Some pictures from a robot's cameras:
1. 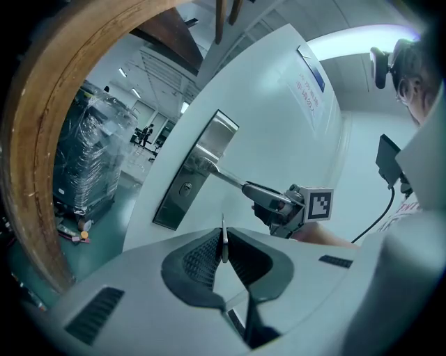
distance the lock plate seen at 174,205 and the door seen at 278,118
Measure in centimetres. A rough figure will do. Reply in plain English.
It's about 42cm.
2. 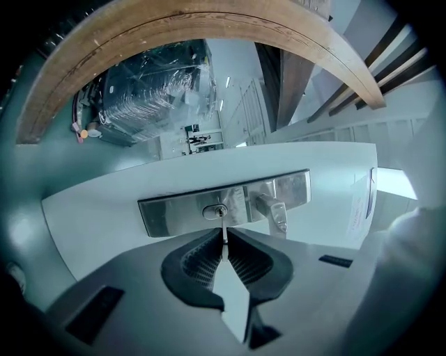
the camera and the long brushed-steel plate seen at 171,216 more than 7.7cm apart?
Yes.
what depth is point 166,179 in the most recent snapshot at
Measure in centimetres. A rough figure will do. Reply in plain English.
16cm or so.
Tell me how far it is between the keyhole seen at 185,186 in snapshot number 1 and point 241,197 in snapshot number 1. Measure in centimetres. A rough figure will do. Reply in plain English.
Straight line: 17cm.
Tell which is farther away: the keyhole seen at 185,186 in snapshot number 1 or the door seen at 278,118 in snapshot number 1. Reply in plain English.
The door is farther.
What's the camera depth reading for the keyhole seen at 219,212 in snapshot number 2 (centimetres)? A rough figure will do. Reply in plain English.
Close to 16cm.
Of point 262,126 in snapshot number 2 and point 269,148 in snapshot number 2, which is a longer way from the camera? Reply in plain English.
The more distant is point 262,126 in snapshot number 2.
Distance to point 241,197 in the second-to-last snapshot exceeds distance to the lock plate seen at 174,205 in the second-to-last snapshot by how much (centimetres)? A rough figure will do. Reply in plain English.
By about 7cm.
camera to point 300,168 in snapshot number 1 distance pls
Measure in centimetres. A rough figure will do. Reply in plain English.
40cm or so.
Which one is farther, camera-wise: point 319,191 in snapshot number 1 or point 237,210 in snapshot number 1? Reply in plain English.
Probably point 237,210 in snapshot number 1.
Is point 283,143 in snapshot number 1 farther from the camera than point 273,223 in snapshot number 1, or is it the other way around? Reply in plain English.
point 283,143 in snapshot number 1
